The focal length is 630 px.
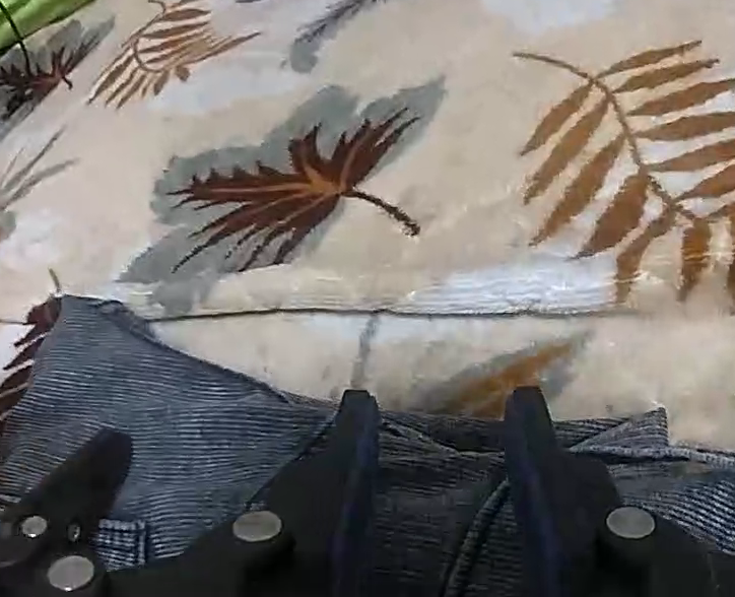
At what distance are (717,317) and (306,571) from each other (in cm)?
13.6

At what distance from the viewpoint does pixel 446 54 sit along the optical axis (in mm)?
283

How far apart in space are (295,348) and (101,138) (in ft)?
0.810

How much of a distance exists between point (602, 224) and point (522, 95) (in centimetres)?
8.0

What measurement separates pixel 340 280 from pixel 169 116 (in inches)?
7.96

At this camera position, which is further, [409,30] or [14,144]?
[14,144]

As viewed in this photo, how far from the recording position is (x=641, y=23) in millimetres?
245

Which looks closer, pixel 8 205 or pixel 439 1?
pixel 439 1

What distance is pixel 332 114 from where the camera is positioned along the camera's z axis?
0.951 feet

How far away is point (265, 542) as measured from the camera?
78mm

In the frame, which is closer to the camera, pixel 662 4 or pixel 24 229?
pixel 662 4

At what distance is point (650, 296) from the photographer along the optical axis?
166 millimetres

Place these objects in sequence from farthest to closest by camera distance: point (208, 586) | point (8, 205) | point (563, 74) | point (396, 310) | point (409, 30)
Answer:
point (8, 205) > point (409, 30) > point (563, 74) > point (396, 310) > point (208, 586)

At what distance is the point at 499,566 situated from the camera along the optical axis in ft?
0.332

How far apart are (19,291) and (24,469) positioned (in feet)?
0.535

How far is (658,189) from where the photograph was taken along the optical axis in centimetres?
19.6

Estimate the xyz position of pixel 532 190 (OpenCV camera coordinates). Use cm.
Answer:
(5.9, -3.9, 21.6)

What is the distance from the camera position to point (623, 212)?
197 mm

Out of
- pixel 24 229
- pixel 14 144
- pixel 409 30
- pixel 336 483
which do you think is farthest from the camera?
pixel 14 144

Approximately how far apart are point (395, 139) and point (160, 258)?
0.390 ft

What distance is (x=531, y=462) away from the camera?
0.306 ft

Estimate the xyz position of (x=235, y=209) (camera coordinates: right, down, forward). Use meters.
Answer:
(-0.060, -0.039, 0.275)

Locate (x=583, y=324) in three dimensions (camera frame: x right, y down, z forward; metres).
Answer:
(0.063, 0.008, 0.176)
